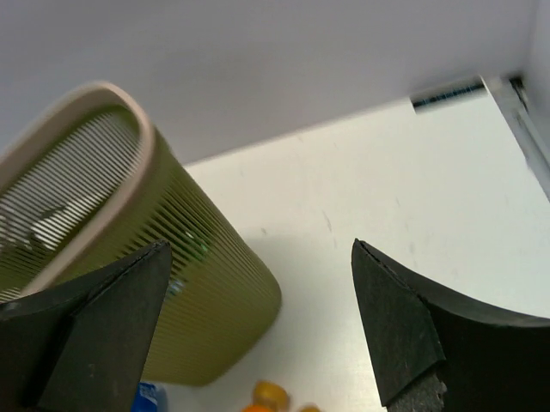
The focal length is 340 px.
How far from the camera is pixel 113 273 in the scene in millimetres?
101

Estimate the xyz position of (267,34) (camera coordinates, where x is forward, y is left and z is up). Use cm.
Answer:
(51.8, 1.2, 27.3)

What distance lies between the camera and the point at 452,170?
1.595 feet

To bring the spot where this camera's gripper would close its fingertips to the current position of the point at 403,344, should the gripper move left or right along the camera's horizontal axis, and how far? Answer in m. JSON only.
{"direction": "right", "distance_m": 0.042}

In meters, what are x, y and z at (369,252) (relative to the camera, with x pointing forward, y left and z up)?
(0.127, -0.036, -0.016)

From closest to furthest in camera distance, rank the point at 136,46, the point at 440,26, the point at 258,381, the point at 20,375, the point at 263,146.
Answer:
1. the point at 20,375
2. the point at 258,381
3. the point at 440,26
4. the point at 136,46
5. the point at 263,146

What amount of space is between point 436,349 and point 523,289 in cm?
38.3

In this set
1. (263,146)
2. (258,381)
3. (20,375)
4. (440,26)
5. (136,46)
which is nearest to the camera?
(20,375)

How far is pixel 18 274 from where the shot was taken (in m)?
0.388

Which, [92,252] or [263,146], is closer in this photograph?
[92,252]

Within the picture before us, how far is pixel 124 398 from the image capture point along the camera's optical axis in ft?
0.343

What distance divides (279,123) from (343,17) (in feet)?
0.717

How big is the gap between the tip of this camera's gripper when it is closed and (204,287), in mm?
204

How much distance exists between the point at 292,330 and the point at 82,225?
31.8 cm

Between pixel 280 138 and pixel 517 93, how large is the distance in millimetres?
410

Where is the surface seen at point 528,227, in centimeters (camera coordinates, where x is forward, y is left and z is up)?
(40.1, -30.6, -2.0)

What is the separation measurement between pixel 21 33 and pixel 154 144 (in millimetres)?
483

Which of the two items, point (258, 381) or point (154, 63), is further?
point (154, 63)

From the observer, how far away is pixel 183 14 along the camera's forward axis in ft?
1.636

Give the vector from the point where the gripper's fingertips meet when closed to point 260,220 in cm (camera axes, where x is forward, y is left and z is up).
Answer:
(43.4, 1.9, 0.1)

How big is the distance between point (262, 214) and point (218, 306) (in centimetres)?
24.7

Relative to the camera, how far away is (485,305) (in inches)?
3.13

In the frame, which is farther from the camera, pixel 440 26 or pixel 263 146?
pixel 263 146

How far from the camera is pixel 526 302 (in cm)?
36.0

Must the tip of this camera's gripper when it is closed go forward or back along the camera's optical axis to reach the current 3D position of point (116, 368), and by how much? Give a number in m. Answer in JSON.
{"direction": "back", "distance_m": 0.050}

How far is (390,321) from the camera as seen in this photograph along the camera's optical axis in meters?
0.102

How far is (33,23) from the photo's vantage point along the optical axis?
52.2 cm
